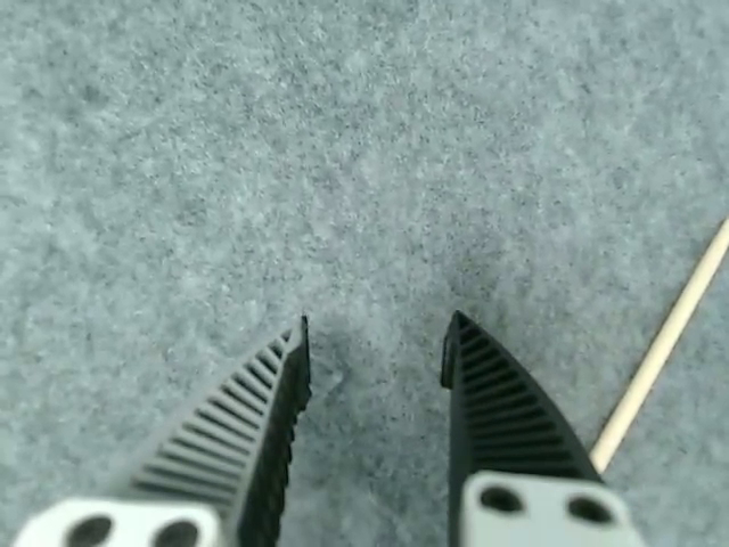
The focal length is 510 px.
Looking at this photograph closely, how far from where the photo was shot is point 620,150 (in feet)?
0.59

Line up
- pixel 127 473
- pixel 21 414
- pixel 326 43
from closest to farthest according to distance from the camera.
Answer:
pixel 127 473 → pixel 21 414 → pixel 326 43

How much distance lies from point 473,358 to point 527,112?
0.10m

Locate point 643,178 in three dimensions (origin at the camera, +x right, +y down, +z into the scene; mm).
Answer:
(98, -33, 181)

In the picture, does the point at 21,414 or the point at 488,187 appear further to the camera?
the point at 488,187

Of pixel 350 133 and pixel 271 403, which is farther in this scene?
pixel 350 133

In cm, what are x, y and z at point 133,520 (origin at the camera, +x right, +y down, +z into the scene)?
(-3.1, 3.3, 7.0)

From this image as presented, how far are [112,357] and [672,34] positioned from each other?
21.6 centimetres

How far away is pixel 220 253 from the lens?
14.3 centimetres

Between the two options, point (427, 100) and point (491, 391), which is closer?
point (491, 391)

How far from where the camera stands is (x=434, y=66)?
163 mm

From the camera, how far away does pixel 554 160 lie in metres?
0.17

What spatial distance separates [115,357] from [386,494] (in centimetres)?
8.5

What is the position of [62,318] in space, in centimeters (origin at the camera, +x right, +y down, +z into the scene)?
(-7.7, 1.1, 13.3)

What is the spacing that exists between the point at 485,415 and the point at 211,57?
0.12 metres

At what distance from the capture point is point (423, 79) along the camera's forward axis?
16.2cm

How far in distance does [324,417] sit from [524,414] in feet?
0.23

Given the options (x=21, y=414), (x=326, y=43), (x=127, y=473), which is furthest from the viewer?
(x=326, y=43)

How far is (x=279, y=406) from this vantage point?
0.333ft

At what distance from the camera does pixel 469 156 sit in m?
0.16

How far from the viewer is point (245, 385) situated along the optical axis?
0.10 metres

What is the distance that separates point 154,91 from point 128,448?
0.10 m

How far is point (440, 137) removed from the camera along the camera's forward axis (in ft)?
0.53
